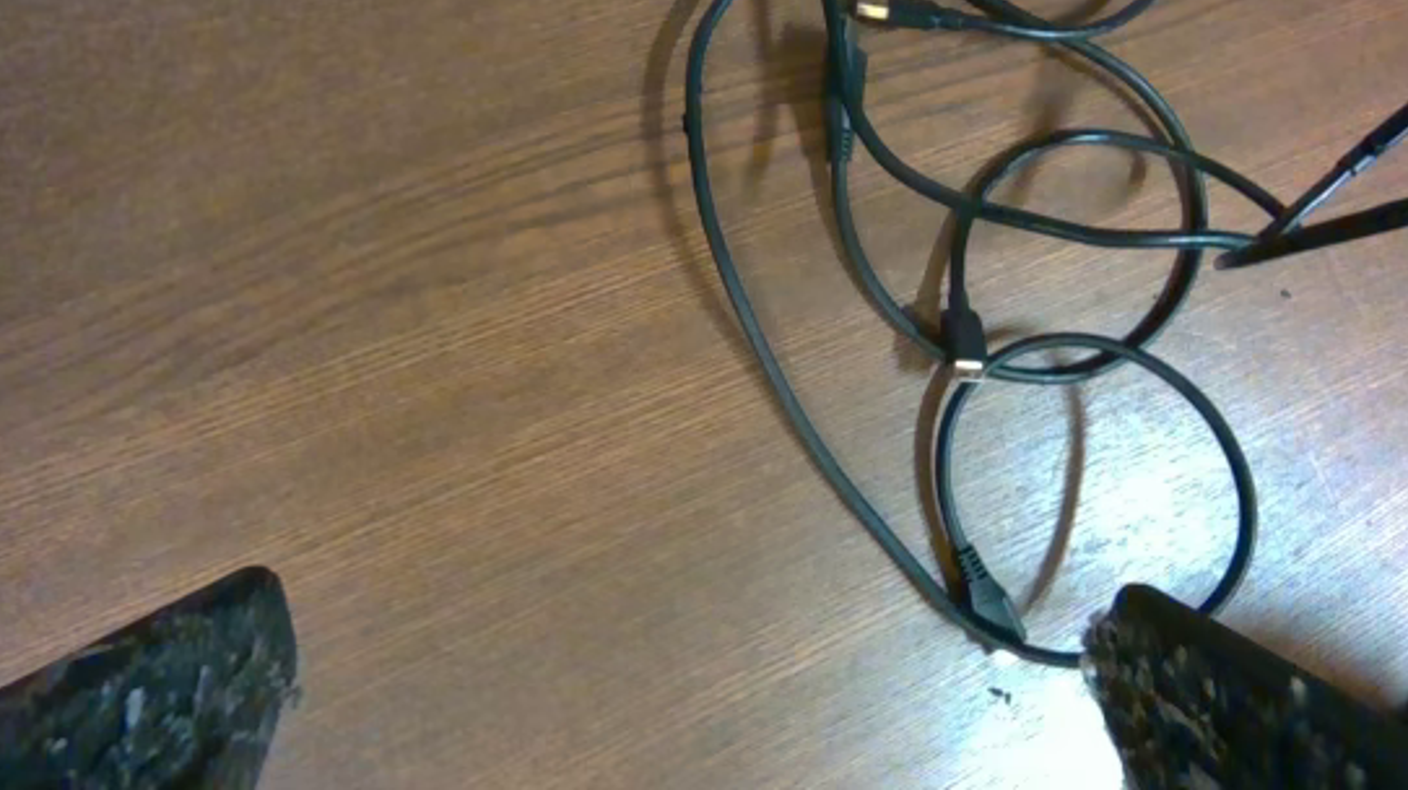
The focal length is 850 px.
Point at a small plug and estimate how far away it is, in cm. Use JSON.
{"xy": [991, 606], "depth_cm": 31.0}
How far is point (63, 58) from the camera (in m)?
0.26
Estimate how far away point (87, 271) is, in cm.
25.7
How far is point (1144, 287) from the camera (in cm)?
34.7
